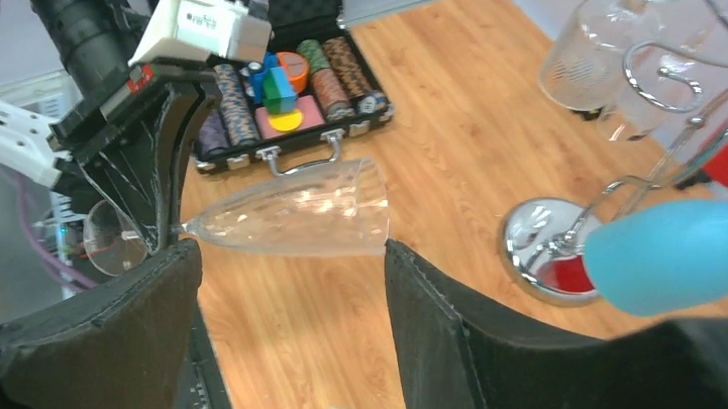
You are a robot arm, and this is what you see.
The blue cup lies ahead of the gripper tips, along the gripper axis, by 0.077 meters.
I need to move sideways to line up with the blue cup, and the move is 0.251 meters right.
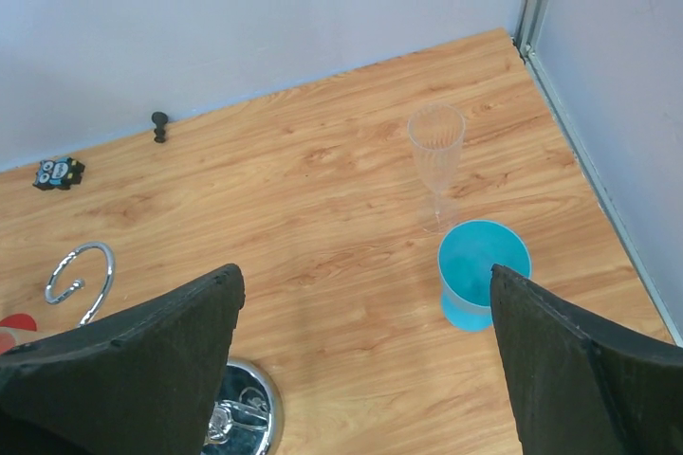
The blue cup lies ahead of the gripper tips, along the gripper axis, by 0.158 meters.
I need to move sideways to line up with the blue cup, and the move is 0.106 meters right.
